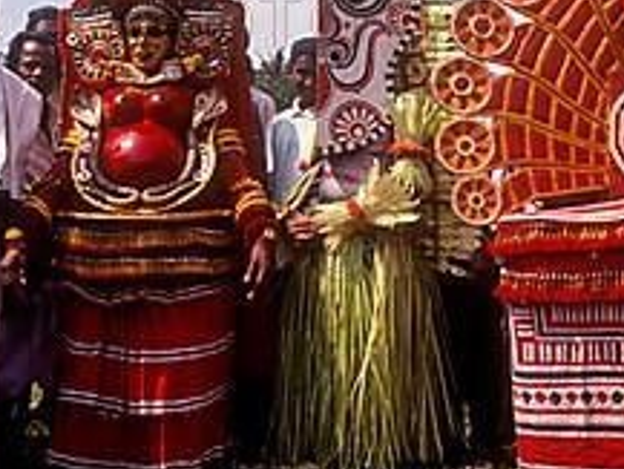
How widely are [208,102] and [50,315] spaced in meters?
1.07

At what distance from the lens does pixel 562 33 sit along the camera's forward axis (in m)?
4.84

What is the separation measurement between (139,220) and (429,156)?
996 mm

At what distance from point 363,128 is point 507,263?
735mm

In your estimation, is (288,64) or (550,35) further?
(288,64)

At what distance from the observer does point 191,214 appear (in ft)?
17.4

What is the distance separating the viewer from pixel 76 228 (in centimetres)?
535

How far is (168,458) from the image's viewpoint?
537cm

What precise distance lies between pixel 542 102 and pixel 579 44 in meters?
0.21

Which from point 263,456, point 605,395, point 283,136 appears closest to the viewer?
point 605,395

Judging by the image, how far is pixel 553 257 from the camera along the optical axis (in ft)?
15.4

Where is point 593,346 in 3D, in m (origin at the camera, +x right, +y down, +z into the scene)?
(0.85, 0.34, 4.75)

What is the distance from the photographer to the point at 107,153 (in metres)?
5.36

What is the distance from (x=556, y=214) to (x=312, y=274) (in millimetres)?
992

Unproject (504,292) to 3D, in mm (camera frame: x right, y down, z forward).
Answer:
(595, 176, 4842)

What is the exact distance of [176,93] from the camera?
5363 mm

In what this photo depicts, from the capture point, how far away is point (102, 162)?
537cm

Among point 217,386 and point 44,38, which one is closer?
point 217,386

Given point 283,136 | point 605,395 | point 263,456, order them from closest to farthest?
point 605,395 → point 263,456 → point 283,136

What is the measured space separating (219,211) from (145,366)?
23.1 inches

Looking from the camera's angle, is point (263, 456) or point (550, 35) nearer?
point (550, 35)

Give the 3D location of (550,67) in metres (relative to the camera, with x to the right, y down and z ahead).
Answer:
(0.75, -0.52, 4.87)

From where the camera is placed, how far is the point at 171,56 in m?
5.37
